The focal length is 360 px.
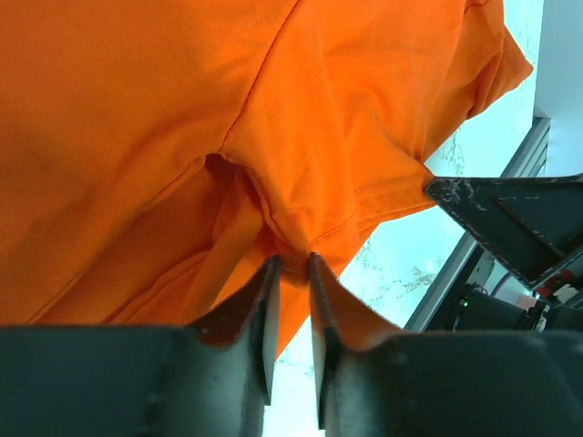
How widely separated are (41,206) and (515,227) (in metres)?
0.218

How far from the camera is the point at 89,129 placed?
97 mm

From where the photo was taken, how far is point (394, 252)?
0.267 meters

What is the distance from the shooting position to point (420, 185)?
217 mm

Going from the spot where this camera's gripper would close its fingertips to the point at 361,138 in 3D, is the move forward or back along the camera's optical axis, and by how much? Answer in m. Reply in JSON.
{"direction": "forward", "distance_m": 0.029}

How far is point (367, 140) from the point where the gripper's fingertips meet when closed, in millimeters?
77

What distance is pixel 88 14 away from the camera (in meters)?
0.088

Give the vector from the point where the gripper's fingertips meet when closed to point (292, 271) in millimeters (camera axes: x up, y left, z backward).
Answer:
(-4, 0, -5)

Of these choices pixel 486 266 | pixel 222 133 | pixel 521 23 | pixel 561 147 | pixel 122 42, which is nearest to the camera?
pixel 122 42

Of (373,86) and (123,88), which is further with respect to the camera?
(373,86)

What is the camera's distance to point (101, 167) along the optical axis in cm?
10.2

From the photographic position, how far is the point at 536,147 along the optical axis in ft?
1.576

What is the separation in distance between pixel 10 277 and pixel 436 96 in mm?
228

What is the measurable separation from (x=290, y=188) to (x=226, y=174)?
2.5 cm

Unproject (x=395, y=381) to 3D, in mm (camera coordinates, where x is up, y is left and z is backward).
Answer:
(-16, -10, -34)

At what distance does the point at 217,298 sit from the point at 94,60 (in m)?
0.089

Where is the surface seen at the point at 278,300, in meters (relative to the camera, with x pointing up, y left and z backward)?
(-0.028, 0.007, -0.125)

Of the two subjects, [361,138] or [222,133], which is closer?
[222,133]

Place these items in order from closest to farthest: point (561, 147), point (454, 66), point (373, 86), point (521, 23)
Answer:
1. point (373, 86)
2. point (454, 66)
3. point (521, 23)
4. point (561, 147)

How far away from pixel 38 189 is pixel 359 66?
0.134 m

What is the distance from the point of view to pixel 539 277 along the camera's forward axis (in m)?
0.187

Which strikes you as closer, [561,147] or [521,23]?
[521,23]

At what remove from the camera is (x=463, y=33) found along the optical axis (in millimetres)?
214

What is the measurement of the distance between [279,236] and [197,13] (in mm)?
80

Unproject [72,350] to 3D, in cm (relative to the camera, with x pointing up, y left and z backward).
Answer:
(-1.2, 2.1, -3.3)

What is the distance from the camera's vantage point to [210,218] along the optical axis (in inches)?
5.42

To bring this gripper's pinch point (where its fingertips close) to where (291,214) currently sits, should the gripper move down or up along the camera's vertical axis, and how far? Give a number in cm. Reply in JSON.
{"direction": "up", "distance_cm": 2.1}
